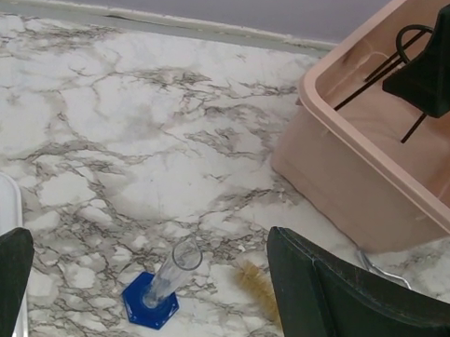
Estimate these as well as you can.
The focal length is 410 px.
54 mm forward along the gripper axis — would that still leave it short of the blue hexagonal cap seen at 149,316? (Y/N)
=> Y
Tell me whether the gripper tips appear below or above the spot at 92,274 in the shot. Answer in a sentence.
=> The gripper tips appear above the spot at 92,274 in the shot.
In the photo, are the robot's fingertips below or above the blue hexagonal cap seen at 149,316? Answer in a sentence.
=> The robot's fingertips appear above the blue hexagonal cap seen at 149,316 in the photo.
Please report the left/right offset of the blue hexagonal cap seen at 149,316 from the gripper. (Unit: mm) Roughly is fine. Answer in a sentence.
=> My estimate is 14 mm to the left.
